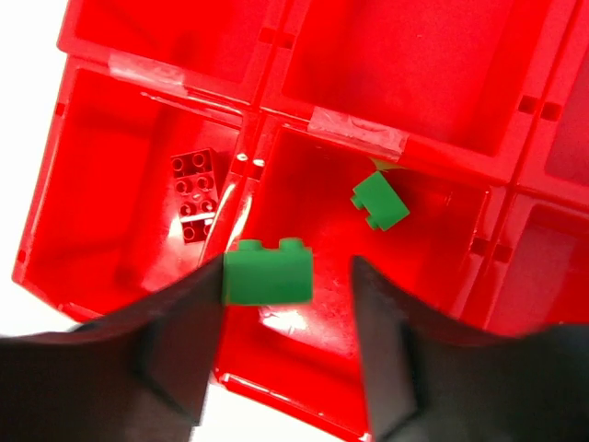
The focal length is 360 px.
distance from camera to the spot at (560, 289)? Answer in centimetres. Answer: It's roughly 21.8 centimetres from the lens.
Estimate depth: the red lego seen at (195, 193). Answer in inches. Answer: 9.6 inches, roughly.
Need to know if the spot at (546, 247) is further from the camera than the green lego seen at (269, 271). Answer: Yes
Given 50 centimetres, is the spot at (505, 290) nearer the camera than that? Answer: Yes
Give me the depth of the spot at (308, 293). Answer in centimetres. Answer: Somewhere near 12.7 centimetres.
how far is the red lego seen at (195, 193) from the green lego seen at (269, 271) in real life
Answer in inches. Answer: Straight line: 5.4 inches.
